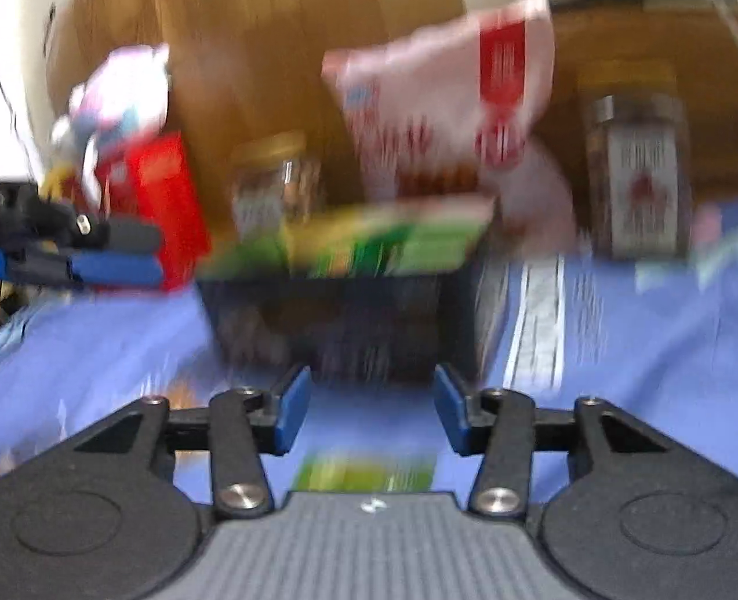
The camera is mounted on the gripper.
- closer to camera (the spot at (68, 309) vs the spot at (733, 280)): The spot at (733, 280).
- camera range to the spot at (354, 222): 359 millimeters.
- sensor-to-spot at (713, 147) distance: 310 millimeters.
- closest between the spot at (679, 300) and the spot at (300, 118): The spot at (679, 300).
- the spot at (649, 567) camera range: 38 millimeters.
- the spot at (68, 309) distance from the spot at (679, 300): 714 millimeters.
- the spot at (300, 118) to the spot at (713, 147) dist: 465 millimeters.
